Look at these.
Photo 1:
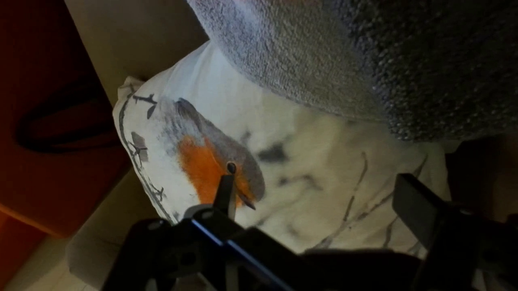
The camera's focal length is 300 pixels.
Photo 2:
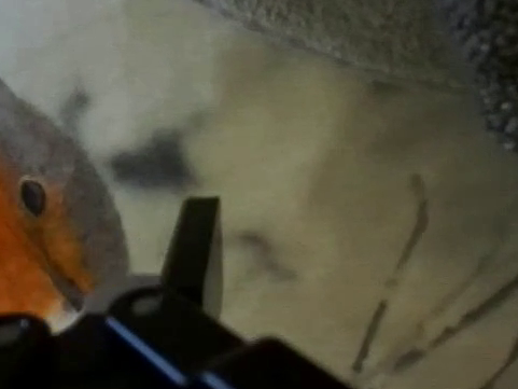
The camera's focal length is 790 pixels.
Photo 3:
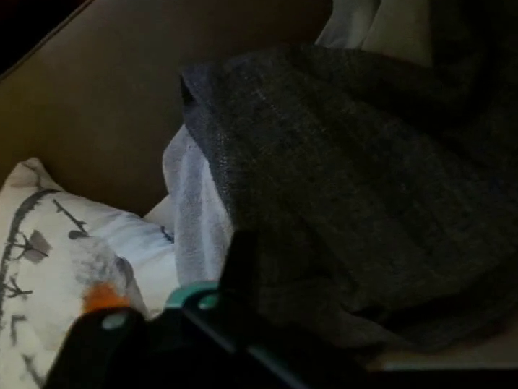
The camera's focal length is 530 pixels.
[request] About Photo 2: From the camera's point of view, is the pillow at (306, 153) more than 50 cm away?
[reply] No.
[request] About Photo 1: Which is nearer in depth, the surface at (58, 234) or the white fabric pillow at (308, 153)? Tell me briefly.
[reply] That would be the white fabric pillow at (308, 153).
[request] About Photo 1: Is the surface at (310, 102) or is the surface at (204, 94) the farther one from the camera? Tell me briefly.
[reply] the surface at (204, 94)
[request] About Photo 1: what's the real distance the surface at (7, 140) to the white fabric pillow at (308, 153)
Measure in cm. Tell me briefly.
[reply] Straight line: 71.6 cm.
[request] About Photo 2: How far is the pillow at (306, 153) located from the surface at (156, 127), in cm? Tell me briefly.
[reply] My estimate is 3.8 cm.
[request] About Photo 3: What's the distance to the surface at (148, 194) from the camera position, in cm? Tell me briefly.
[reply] It's roughly 77.6 cm from the lens.
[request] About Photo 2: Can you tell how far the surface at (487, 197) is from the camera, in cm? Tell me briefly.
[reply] Roughly 19.5 cm.
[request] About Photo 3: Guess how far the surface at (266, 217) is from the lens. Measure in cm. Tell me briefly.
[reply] Roughly 59.5 cm.
